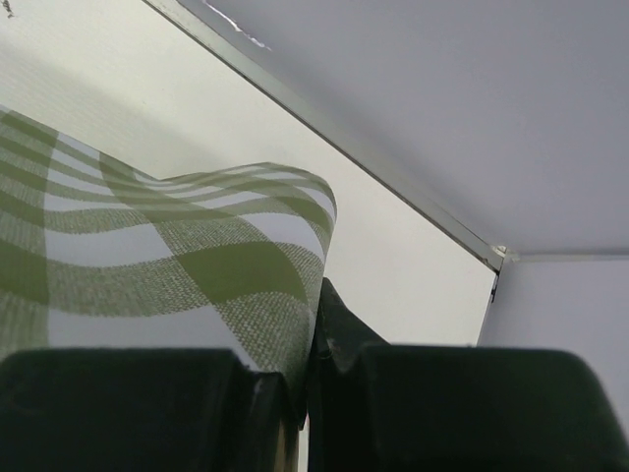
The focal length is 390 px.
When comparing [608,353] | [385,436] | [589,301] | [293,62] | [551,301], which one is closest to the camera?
[385,436]

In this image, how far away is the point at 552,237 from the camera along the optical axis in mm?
480

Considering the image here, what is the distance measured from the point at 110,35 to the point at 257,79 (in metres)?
0.12

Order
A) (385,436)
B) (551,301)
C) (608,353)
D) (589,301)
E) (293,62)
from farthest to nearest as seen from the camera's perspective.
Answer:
(551,301) > (589,301) > (608,353) > (293,62) > (385,436)

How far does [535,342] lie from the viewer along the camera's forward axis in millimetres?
486

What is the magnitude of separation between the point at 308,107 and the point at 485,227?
29.6 cm

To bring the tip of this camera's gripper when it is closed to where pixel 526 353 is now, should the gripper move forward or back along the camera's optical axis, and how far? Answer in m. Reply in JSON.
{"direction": "back", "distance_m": 0.116}

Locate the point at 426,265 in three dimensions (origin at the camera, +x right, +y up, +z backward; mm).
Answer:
(135, -34, -461)

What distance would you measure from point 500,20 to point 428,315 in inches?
12.39

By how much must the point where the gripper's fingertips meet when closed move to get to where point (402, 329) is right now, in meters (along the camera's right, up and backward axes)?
(0.104, -0.087, -0.290)

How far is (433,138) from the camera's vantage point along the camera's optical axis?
39.0 centimetres

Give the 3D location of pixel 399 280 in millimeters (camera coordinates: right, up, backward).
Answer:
(98, -50, -438)

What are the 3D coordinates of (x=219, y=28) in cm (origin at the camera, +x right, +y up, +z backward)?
(-8.2, 18.4, -33.9)

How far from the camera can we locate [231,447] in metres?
0.04

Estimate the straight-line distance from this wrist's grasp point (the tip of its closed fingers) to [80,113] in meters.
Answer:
0.24

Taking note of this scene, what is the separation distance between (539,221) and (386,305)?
0.21 metres

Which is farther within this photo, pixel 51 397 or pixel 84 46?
pixel 84 46

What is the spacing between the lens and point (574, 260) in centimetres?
49.8

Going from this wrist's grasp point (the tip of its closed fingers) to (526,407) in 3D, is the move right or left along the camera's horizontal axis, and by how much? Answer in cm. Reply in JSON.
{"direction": "right", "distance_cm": 1.9}

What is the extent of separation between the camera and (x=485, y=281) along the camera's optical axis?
0.52 m

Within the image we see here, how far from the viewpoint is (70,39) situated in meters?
0.28

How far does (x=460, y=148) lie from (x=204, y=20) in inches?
10.55

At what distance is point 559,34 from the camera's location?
0.25 metres

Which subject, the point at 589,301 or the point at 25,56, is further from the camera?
the point at 589,301

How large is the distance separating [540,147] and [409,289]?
0.647 feet

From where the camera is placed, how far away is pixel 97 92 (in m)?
0.28

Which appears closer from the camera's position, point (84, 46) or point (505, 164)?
point (84, 46)
